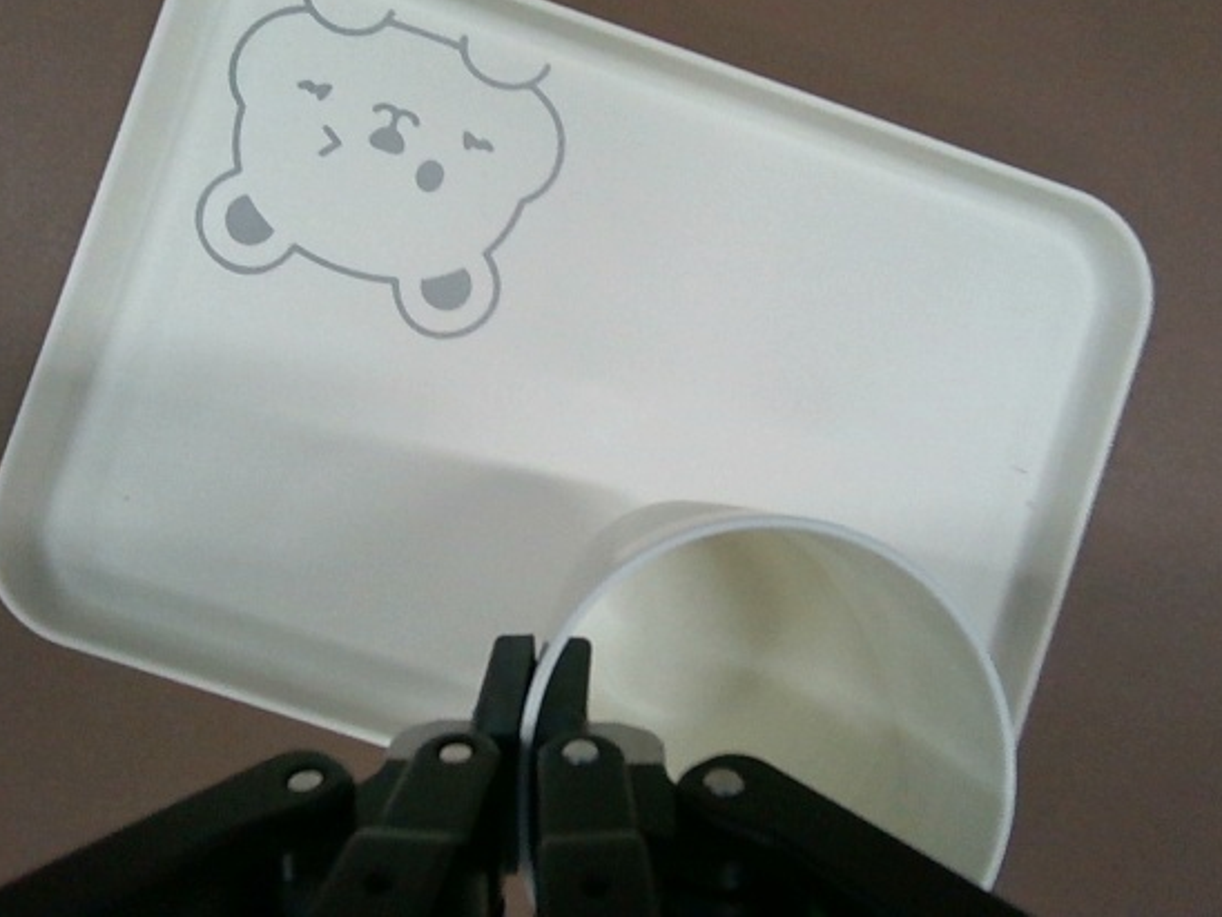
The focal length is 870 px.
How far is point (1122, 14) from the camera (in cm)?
27.4
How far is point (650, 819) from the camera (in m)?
0.11
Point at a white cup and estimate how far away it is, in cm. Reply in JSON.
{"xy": [781, 639], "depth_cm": 21.1}
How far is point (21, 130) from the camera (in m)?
0.26
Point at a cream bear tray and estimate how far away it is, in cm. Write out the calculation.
Position in the image: (460, 271)
Endpoints: (82, 244), (1064, 590)
Size in the image = √((1064 − 82)² + (590 − 244)²) = 1041 px
Actual size ≈ 30.7 cm
Depth = focal length × actual size / size in the image = 870 × 30.7 / 1041 = 25.7 cm
